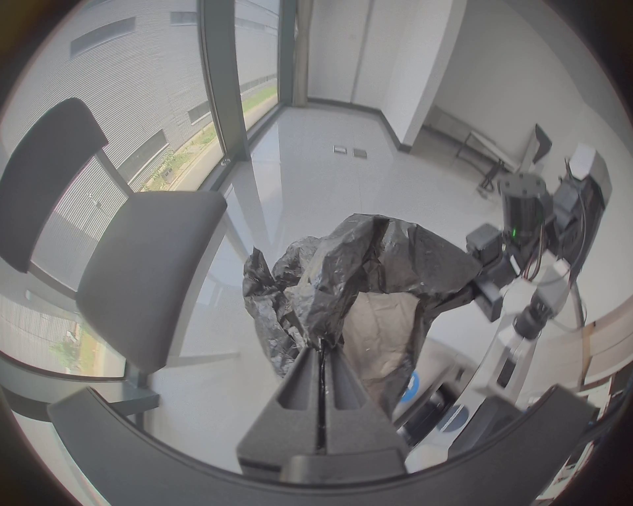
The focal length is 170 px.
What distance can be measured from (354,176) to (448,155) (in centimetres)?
167.5

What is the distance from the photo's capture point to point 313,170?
1.116 meters

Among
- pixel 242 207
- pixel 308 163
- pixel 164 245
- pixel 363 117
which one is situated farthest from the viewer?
pixel 363 117

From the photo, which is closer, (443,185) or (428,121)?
(443,185)

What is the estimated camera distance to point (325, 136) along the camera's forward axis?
4.651ft

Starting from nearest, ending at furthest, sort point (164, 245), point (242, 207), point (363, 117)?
point (164, 245) → point (242, 207) → point (363, 117)

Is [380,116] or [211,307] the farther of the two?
[380,116]

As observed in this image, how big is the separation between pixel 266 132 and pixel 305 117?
2.070 ft

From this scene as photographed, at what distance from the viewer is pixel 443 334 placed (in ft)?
2.087

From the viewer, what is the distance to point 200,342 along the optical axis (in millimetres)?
548

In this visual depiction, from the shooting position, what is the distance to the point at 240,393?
0.479 meters

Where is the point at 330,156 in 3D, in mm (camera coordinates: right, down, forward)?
(116, -761, 1228)

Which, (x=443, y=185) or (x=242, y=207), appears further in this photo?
(x=443, y=185)

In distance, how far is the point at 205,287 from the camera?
66.4 centimetres

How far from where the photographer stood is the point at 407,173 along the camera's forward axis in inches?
48.51

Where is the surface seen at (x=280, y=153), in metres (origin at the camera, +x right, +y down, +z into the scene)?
(-0.277, -0.787, 1.204)

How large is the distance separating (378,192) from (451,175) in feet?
3.649

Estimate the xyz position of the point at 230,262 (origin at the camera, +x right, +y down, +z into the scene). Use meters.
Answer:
(-0.392, 0.041, 0.730)

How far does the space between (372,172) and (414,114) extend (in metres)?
0.770

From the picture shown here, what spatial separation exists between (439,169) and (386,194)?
96.1 centimetres

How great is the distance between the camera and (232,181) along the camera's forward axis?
1001 millimetres

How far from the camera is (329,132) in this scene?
1468mm

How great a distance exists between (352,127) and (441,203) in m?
1.257
